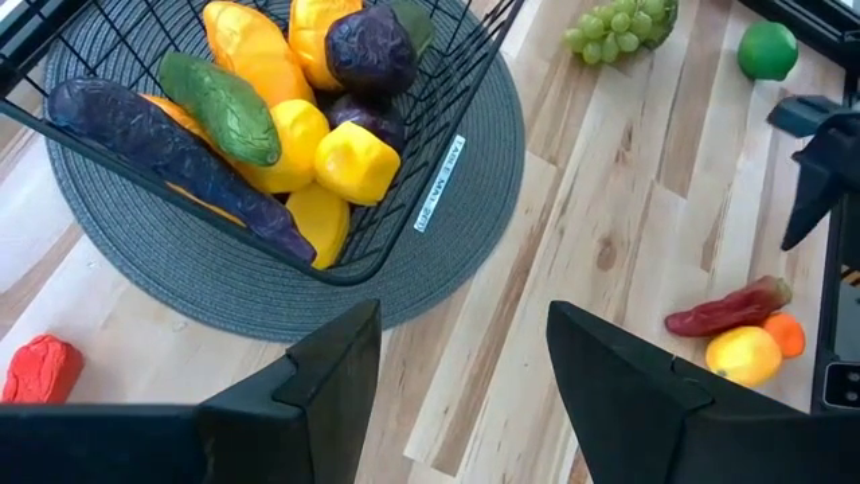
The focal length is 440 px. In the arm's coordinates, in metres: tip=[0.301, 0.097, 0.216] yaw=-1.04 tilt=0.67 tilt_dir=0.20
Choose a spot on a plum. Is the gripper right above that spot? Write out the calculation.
Plum: at (352, 49)
Going straight down, the gripper lands at: (371, 355)
Error right in the image ≈ -0.030 m
Error up in the image ≈ 0.192 m
Image right, in the arm's axes = (cos(yaw), sin(yaw)) = (cos(-1.04), sin(-1.04)) = (0.506, -0.862)
Image up, in the arm's axes = (-sin(yaw), cos(yaw)) = (0.862, 0.506)
Move = error right × image right + error up × image up = -0.030 × (0.506, -0.862) + 0.192 × (0.862, 0.506) = (0.150, 0.123) m
New position = tip + move = (0.301, 0.097) + (0.150, 0.123) = (0.451, 0.220) m
Distance to move = √(0.150² + 0.123²) = 0.194 m
Lined up (within 0.02 m)? 0.194 ≥ 0.02, so no
